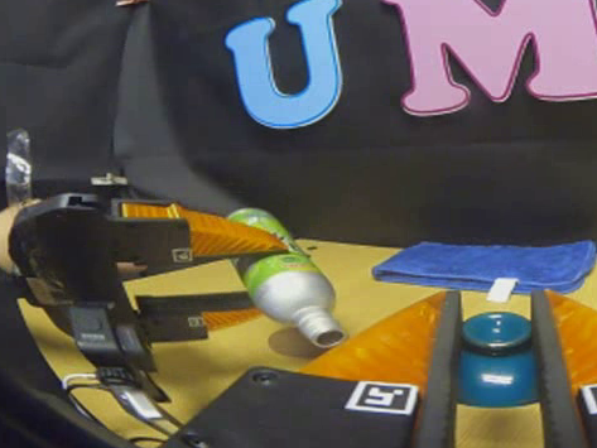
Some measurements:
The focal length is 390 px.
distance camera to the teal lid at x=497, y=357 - 10.8 cm.
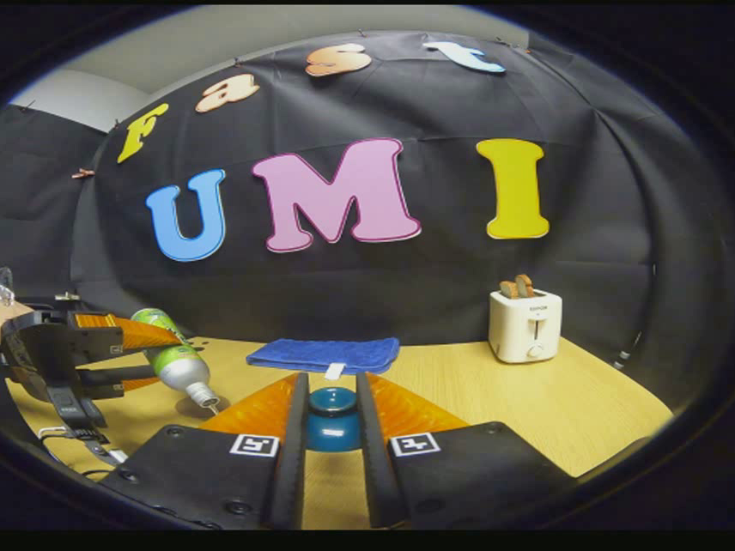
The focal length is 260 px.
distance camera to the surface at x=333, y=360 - 53.3 cm.
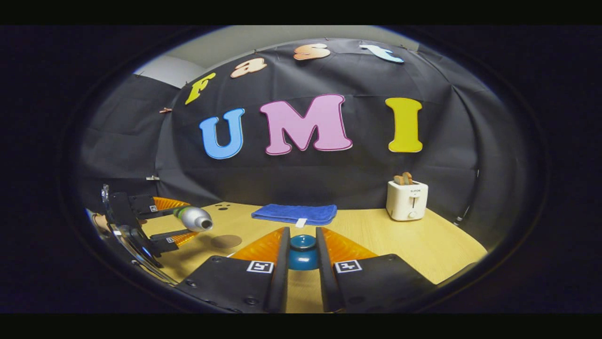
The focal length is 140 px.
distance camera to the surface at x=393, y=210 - 38.8 cm.
